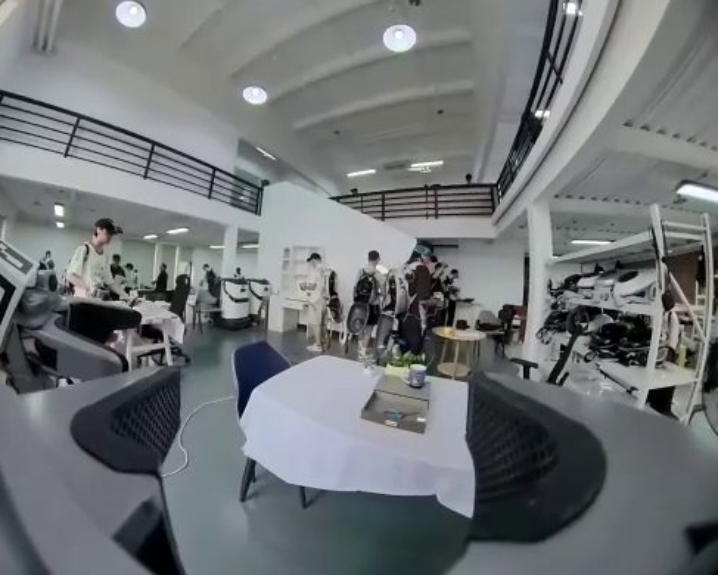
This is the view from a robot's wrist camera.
- Tell me which of the point at (137, 126) and the point at (462, 398) sits nearer to the lens.
= point at (462, 398)
- Compared with the point at (196, 295), is the point at (387, 463) closer to the camera? Reply YES or NO.
= YES
- Estimate how far the point at (196, 295) lies from the point at (205, 96) in the physical scene. In m, please. Number only.
= 4.92
- Along the viewing direction, how far away is the point at (375, 108)? In m, please. Number only.
= 5.39
- How far away from the viewer does the point at (205, 96) sit? In m, please. Number only.
= 3.45
- Camera-to-point at (473, 311) range? In m, please. Number only.
= 5.97
- Could you tell me how far apart the point at (375, 108) and the point at (462, 398) really are? In m, please. Number only.
= 7.18
- What's the as-the-crow-flies distance from the point at (387, 463) to the point at (473, 311)? In m, please. Number only.
= 6.15
